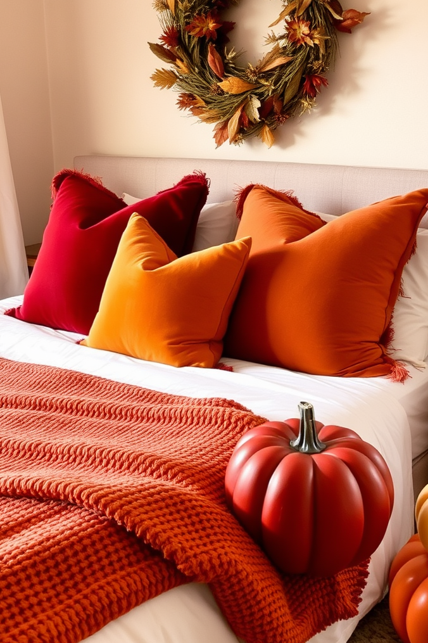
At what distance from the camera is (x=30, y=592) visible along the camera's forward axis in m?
1.07

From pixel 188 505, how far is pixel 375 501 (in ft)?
1.15

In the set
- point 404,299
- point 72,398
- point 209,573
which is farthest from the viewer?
point 404,299

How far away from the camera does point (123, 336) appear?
2.18 meters

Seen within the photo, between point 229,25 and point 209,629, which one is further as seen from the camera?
point 229,25

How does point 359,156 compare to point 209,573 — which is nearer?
point 209,573

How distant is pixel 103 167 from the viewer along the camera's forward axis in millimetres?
3247

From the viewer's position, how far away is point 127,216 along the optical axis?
2.52 m

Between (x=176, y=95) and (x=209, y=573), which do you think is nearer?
(x=209, y=573)

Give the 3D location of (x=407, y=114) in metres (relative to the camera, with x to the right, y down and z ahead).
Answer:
(0.64, -0.69, 2.46)

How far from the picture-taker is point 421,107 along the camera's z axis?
242cm

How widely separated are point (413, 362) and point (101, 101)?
1957 millimetres

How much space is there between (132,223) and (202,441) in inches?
40.5

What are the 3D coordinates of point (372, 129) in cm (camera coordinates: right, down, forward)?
(55, -66, 255)

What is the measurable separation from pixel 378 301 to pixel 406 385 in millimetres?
244

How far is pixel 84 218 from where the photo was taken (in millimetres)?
2604

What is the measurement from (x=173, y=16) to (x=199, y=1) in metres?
0.15

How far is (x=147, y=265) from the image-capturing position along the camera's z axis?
7.18 feet

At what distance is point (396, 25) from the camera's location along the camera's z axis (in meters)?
2.42

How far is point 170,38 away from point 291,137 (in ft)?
2.07

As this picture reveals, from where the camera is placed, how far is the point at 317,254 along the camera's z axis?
2089 millimetres

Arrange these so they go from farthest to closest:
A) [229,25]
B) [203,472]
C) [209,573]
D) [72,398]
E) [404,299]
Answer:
[229,25] → [404,299] → [72,398] → [203,472] → [209,573]

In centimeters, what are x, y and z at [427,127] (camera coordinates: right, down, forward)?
(70, -64, 242)
